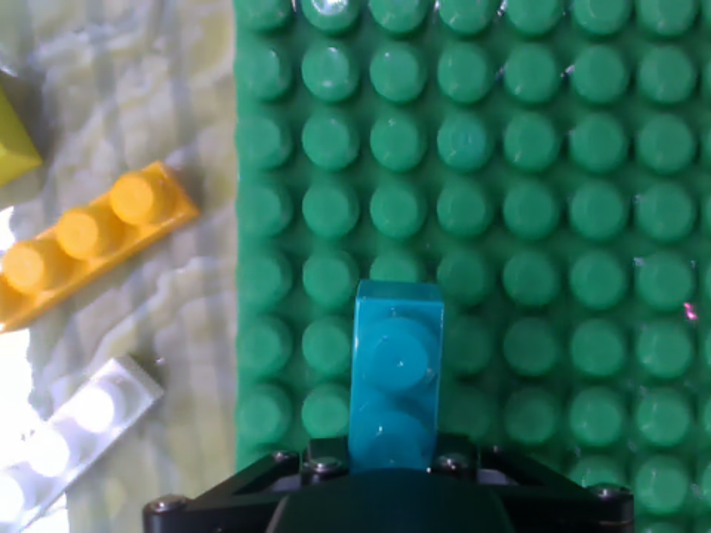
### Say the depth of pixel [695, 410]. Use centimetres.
Around 28.3 cm

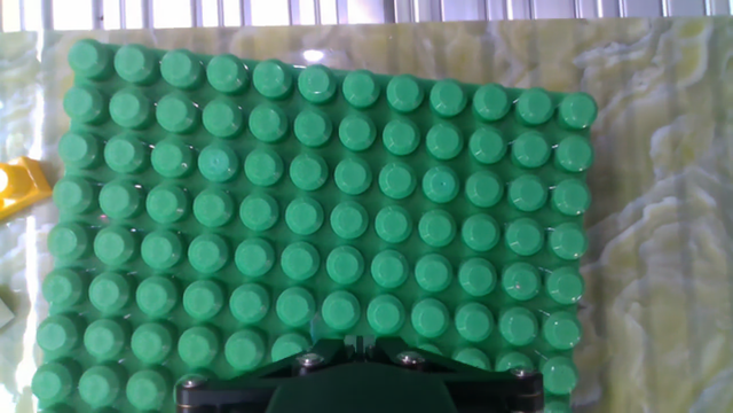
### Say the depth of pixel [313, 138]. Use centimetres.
Around 36.7 cm

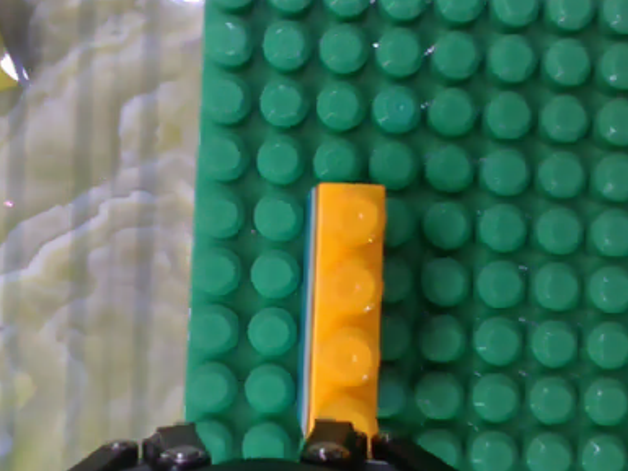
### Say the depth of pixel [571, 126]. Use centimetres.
Around 25.8 cm

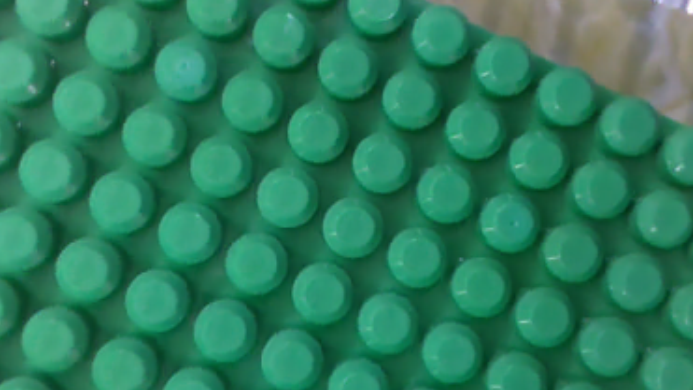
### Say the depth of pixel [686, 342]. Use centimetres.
Around 38.7 cm

